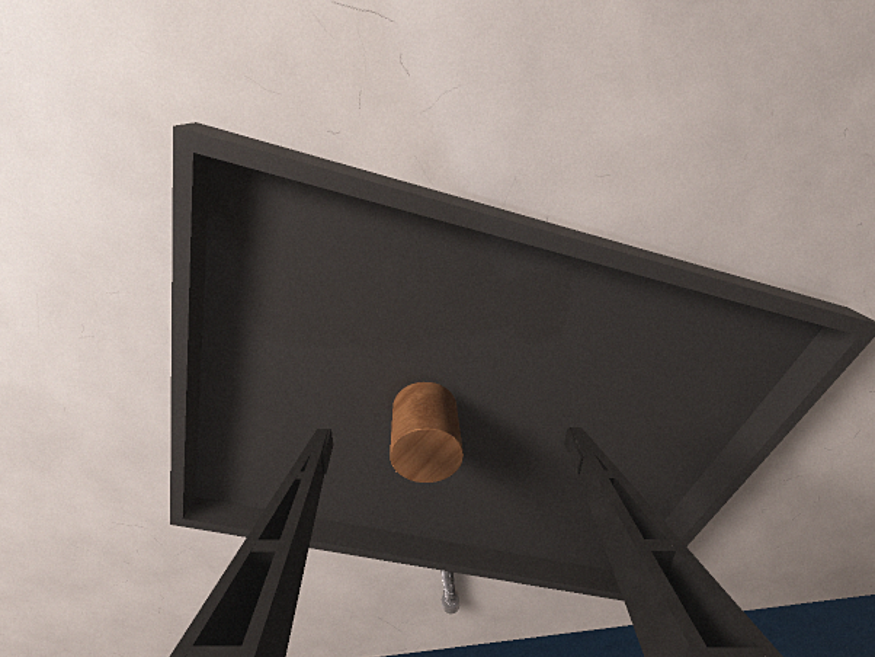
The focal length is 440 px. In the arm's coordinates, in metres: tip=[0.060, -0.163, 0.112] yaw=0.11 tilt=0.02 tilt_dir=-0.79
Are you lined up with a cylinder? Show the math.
Cylinder: at (425, 433)
Spot straight below the gripper: (439, 353)
Offset right in the picture ≈ -0.008 m
Offset up in the picture ≈ -0.019 m
Picture right, in the arm's axes = (cos(yaw), sin(yaw)) = (cos(0.11), sin(0.11)) = (0.994, 0.110)
Picture up, in the arm's axes = (-sin(yaw), cos(yaw)) = (-0.110, 0.994)
Move = offset right × picture right + offset up × picture up = -0.008 × (0.994, 0.110) + (-0.019) × (-0.110, 0.994) = (-0.006, -0.020) m
Goal = tip + move = (0.060, -0.163) + (-0.006, -0.020) = (0.054, -0.183) m
Distance to move = √((-0.006)² + (-0.020)²) = 0.021 m
Lined up (within 0.02 m)? 0.021 ≥ 0.02, so no
